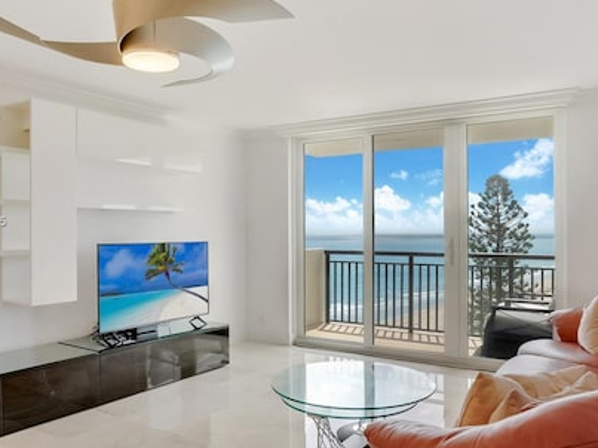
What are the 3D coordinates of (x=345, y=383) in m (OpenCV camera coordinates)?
(0.27, 0.94, 3.12)

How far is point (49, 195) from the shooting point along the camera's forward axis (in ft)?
12.3

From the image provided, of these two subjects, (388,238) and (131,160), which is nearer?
(131,160)

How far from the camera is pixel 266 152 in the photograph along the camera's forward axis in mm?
6071

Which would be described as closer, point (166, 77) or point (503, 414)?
point (503, 414)

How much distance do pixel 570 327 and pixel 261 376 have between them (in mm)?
2497

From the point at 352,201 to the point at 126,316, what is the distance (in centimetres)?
265

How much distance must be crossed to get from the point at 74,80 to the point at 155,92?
25.1 inches

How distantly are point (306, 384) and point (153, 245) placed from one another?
2086mm

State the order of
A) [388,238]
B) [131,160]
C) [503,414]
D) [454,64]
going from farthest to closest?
[388,238], [131,160], [454,64], [503,414]

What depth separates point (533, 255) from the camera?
188 inches

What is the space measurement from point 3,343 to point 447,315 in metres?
3.78

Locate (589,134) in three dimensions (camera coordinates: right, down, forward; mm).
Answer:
(2401, -741, 4416)

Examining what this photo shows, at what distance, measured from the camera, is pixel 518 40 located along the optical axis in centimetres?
318

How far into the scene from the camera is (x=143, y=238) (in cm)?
491

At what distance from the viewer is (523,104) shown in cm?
461

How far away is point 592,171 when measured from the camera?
4.39 metres

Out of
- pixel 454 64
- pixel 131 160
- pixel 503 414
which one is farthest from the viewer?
pixel 131 160

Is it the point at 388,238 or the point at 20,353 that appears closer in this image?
the point at 20,353

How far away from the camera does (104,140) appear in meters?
4.20

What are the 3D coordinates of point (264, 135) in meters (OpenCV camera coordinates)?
(-0.39, -1.01, 6.04)

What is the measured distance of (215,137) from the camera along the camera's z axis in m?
5.78

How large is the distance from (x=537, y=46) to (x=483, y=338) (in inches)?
108
